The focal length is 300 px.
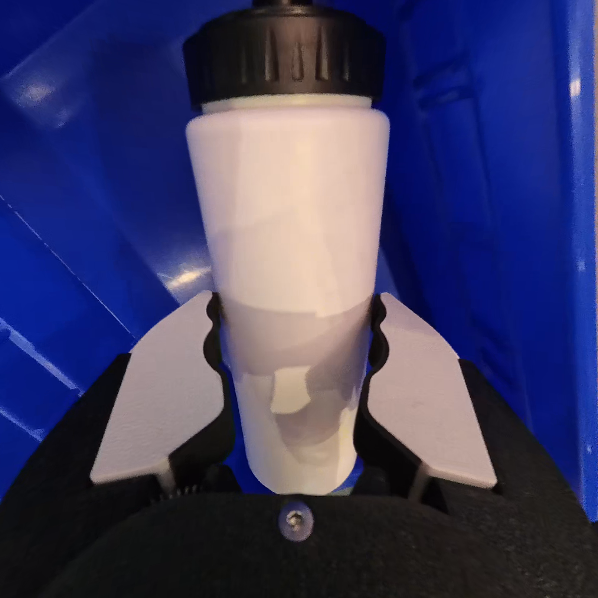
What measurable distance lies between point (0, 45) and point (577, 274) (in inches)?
8.33

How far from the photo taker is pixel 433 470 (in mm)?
60

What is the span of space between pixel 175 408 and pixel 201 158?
7.0cm

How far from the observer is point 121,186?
0.512 ft

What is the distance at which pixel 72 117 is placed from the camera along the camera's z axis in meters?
0.142

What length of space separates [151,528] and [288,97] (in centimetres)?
9.6

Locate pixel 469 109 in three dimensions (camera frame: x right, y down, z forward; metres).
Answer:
(0.046, -0.050, 0.082)

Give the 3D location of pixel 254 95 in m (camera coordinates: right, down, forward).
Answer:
(-0.011, -0.051, 0.078)

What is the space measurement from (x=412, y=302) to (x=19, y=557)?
191 mm

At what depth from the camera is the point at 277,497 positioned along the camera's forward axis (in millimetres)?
51

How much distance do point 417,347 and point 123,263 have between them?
6.48 inches

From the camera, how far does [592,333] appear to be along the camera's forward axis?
0.081 metres

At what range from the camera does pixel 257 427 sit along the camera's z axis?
13.5cm

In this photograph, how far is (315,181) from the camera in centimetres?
8.5

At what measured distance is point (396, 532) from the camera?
0.047m

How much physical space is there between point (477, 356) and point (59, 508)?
0.171m

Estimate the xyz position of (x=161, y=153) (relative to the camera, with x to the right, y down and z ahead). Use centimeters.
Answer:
(-6.7, -7.1, 15.0)

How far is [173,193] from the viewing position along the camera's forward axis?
0.520 ft
